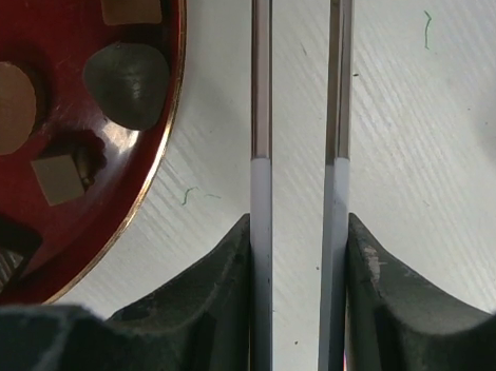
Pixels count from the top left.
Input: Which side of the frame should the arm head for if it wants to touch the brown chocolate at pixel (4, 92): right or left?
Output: left
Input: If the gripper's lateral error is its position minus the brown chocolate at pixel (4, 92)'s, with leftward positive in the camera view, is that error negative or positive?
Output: negative
